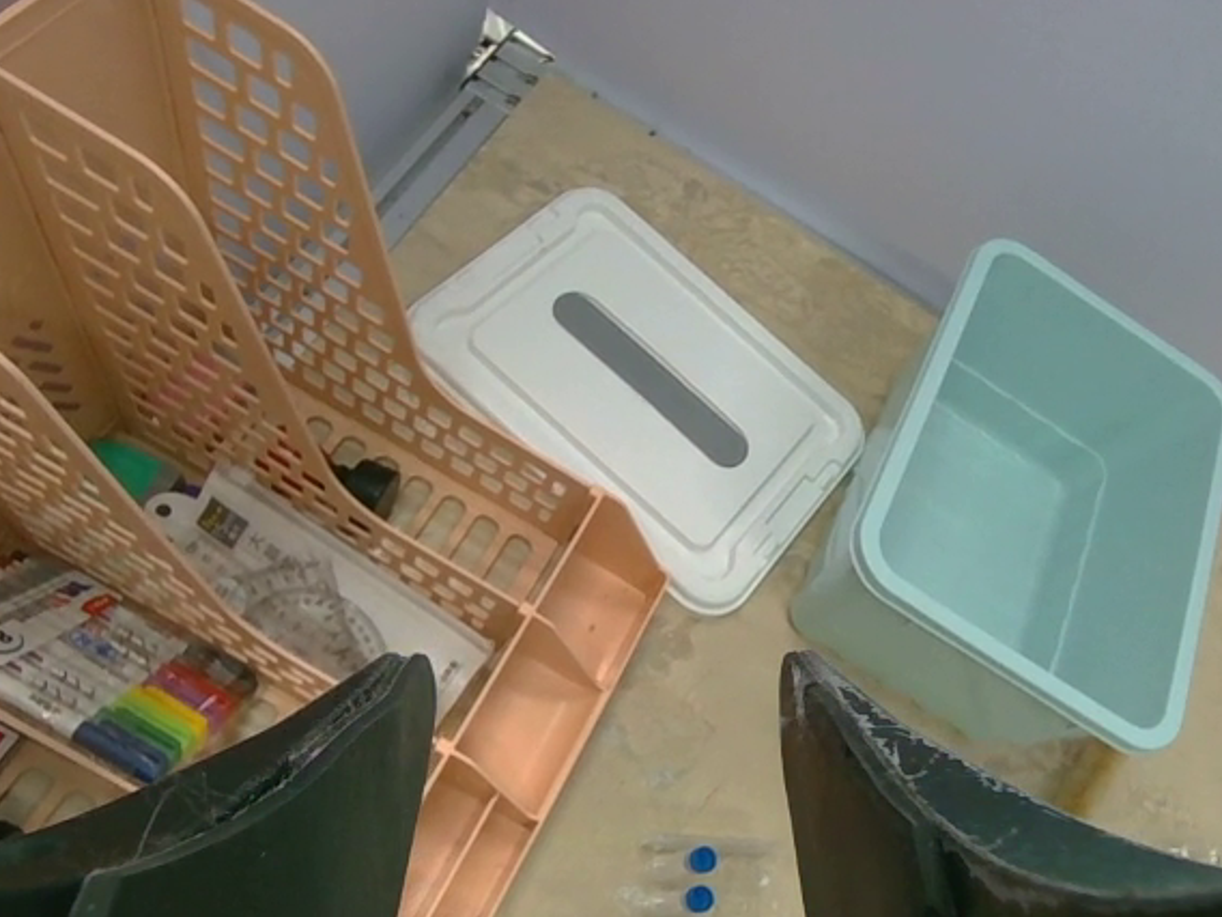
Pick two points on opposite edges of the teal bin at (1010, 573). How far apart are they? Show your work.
Physical size ≈ 29.0 cm
Edge pixels: (945, 715), (1164, 342)
Size in pixels = √((1164 − 945)² + (715 − 342)²) = 433 px
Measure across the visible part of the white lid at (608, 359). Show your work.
Physical size ≈ 28.7 cm
Edge pixels: (488, 250), (795, 530)
Size in pixels = √((795 − 488)² + (530 − 250)²) = 416 px
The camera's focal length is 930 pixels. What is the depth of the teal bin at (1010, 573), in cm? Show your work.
Depth = focal length × physical size ÷ size in pixels = 930 × 29.0 ÷ 433 = 62.3 cm
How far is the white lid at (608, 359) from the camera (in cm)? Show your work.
Depth = focal length × physical size ÷ size in pixels = 930 × 28.7 ÷ 416 = 64.2 cm
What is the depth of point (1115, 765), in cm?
65.5
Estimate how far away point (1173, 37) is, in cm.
54.9
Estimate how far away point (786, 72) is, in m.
0.677
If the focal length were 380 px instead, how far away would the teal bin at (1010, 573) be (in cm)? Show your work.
Depth = focal length × physical size ÷ size in pixels = 380 × 29.0 ÷ 433 = 25.5 cm
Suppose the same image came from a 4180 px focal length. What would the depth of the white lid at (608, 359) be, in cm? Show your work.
Depth = focal length × physical size ÷ size in pixels = 4180 × 28.7 ÷ 416 = 288.4 cm
